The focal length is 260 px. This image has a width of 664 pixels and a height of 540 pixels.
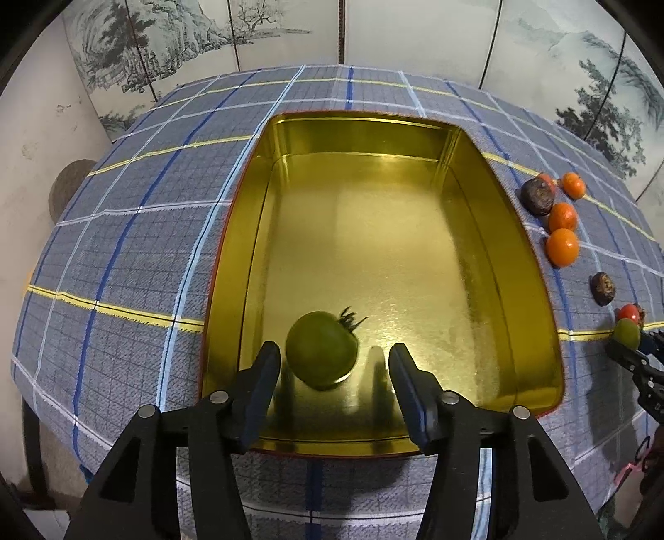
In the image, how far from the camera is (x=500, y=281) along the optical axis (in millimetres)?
155

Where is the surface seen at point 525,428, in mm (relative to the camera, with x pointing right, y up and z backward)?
(59, -45, -51)

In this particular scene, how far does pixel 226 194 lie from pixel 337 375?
0.180m

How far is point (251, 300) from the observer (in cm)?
15.5

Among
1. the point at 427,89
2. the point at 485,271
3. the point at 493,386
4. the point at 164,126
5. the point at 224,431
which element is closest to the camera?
the point at 224,431

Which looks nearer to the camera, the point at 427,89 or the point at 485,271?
the point at 485,271

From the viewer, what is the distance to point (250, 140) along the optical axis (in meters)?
0.247

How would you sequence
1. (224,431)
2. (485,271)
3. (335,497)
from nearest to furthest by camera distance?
(224,431) < (335,497) < (485,271)

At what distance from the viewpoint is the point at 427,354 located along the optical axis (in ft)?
0.463

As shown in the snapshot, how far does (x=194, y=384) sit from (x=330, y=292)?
0.106 m

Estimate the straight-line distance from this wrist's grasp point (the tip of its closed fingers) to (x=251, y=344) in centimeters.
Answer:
5.0

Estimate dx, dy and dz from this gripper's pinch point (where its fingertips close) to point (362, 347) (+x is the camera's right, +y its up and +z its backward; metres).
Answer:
(0.018, -0.004, -0.013)

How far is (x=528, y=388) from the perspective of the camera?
11.2cm

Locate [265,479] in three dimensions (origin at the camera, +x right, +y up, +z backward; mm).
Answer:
(-37, -111, -107)

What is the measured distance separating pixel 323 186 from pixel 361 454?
191mm

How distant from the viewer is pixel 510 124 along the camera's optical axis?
1.009 feet

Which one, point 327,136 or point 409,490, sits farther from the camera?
point 327,136

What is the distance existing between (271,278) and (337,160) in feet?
0.434

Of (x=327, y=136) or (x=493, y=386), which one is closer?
(x=493, y=386)

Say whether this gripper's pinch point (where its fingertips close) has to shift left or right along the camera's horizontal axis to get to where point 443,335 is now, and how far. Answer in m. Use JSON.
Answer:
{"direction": "right", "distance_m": 0.070}

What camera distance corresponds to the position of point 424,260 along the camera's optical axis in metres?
0.171

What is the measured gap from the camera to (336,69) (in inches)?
15.12

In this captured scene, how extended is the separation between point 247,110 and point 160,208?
20.0cm

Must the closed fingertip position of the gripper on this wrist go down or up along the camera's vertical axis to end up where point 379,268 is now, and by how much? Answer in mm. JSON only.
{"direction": "up", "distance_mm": 43}

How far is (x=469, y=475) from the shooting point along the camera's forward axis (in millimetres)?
41

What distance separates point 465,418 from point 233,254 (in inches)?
5.20

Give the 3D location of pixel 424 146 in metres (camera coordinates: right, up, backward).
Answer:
(0.088, 0.129, -0.209)
